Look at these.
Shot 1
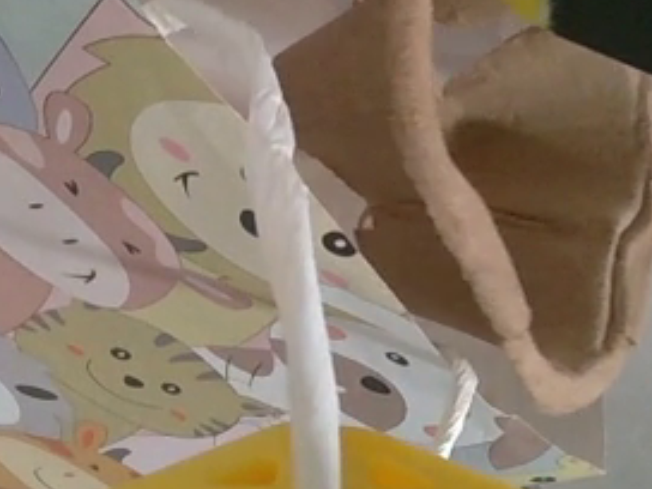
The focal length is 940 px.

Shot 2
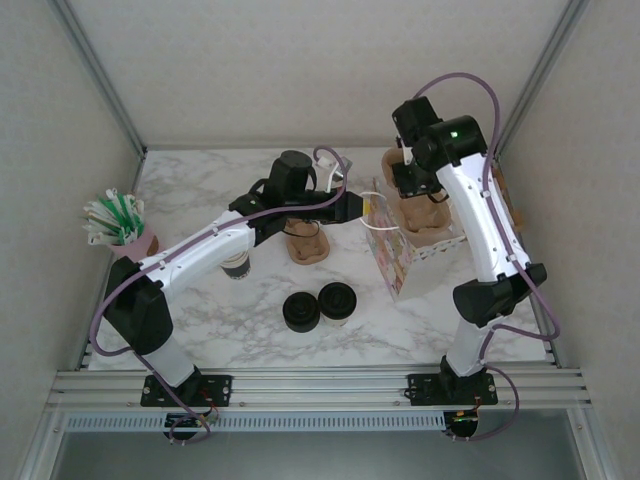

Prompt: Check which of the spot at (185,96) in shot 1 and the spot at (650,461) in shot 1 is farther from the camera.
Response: the spot at (650,461) in shot 1

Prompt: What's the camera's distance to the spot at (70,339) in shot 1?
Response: 8.0 in

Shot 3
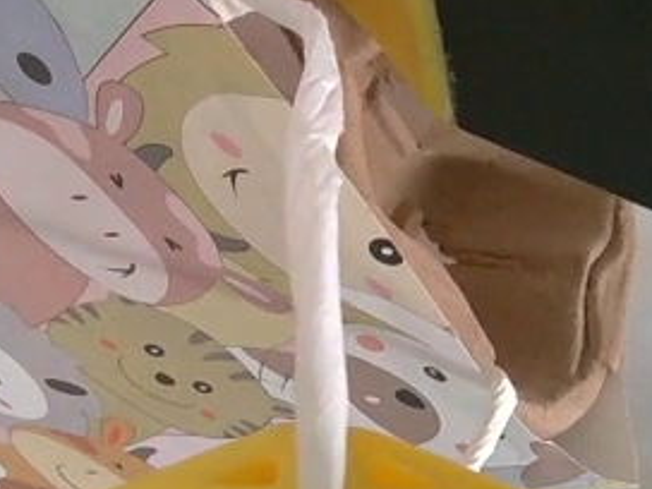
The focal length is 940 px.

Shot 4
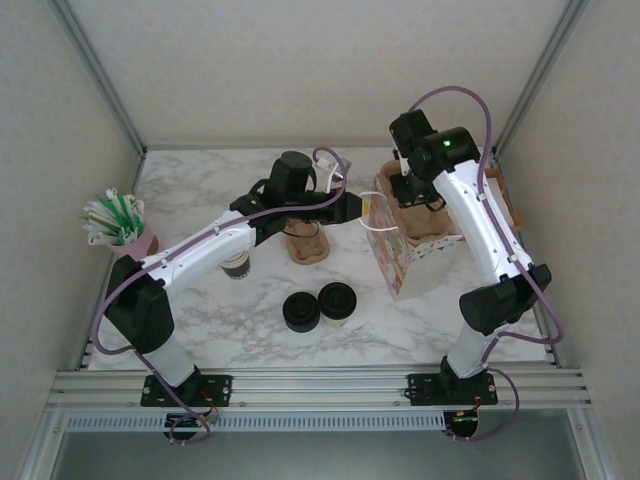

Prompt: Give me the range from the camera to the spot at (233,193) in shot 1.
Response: 5.9 in

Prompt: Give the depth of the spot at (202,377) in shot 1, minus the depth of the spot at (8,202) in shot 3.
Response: 1.7 in

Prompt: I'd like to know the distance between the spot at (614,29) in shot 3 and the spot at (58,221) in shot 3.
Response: 3.8 in

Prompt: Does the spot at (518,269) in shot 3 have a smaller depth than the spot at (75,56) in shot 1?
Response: nope

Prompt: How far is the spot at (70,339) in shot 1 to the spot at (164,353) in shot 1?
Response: 0.8 in

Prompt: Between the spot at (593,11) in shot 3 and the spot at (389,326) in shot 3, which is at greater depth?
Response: the spot at (389,326) in shot 3

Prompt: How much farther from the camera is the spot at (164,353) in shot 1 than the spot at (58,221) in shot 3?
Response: 1.6 in

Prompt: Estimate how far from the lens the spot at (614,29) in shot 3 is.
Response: 4.5 in

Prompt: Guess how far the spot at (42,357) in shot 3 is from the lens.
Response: 8.0 in

